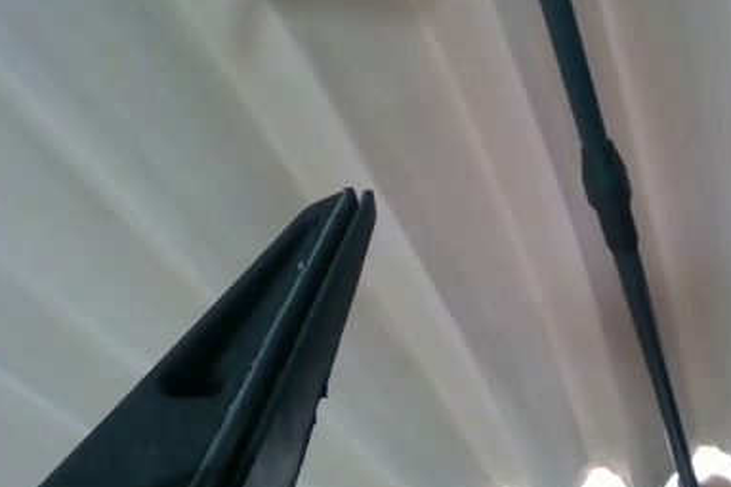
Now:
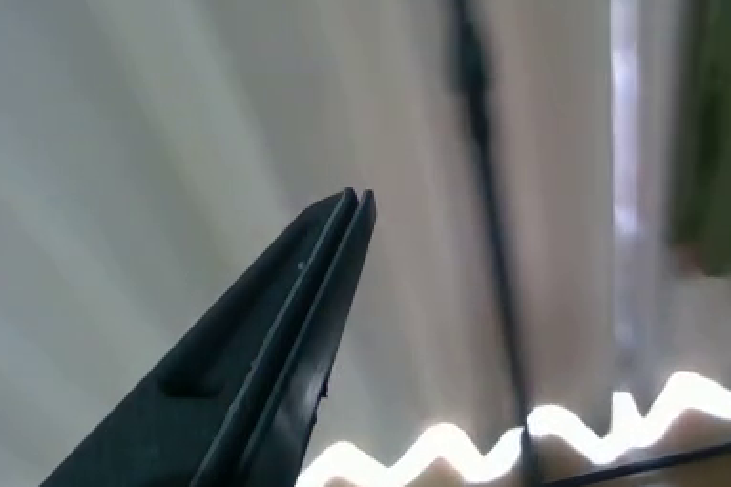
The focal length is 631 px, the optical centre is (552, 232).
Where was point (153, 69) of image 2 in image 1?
[316, 194]
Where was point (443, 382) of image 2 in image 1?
[598, 430]
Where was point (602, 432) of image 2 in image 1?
out of view
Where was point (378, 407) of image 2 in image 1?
[541, 460]
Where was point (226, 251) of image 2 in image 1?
[391, 334]
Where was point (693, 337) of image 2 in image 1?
out of view
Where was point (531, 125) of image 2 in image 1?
[663, 190]
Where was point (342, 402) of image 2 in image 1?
[507, 456]
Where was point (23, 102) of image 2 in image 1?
[220, 238]
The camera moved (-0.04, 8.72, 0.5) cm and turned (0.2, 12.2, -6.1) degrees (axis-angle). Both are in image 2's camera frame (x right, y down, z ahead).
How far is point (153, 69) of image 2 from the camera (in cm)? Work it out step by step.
Match in image 1: (316, 194)
Lens distortion: small
Without the rotation = (316, 194) rotated by (-0.2, -12.2, 6.1) degrees = (153, 157)
Shift in y = 157 − 69 = 88 px
Pixels from centre = 157 − 232 = -75 px
Depth = (focal length × move down − pixels from centre × move ahead) ÷ shift = (631 × 8.72 − (-75) × 0.5) ÷ 88 = (5502.32 − (-37.5)) ÷ 88 = 5539.82 ÷ 88 = 63.0 cm
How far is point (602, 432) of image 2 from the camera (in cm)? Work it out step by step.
Match in image 1: out of view, so can't triangulate
Depth by eye ≈ 112.7 cm
